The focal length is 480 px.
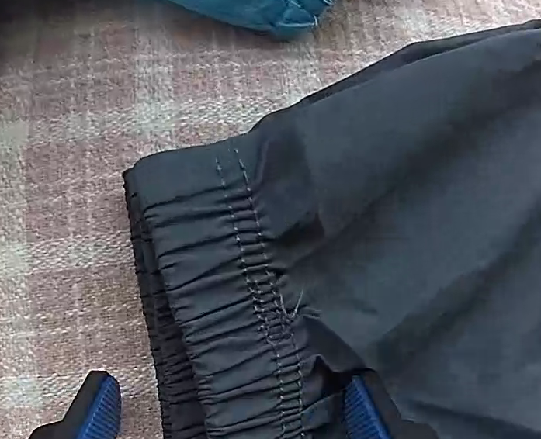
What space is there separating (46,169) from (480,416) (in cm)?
15.9

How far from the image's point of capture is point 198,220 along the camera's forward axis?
12.1cm

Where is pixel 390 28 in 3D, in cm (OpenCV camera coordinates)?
(4.8, -7.5, 17.4)

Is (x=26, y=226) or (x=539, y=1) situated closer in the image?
(x=26, y=226)

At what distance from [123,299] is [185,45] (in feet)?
0.289

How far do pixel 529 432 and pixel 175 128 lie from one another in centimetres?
15.6

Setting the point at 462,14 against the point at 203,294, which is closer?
the point at 203,294

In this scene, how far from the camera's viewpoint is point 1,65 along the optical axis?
0.471 feet

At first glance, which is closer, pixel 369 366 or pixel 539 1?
pixel 369 366

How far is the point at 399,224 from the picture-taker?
0.134 m

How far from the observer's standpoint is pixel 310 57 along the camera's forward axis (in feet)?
0.539

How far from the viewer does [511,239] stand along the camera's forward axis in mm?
141

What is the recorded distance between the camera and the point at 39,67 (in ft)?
0.479

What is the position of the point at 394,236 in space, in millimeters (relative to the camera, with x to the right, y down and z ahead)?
(35, 5, 133)

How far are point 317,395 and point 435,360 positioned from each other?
0.135 ft

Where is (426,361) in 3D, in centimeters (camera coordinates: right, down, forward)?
(4.7, 4.1, 13.2)

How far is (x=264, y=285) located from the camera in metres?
0.121

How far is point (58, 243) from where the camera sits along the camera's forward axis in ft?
0.452

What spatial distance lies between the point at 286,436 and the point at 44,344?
0.256ft

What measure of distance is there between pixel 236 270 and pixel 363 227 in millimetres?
38

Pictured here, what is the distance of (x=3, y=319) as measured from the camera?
0.130 metres
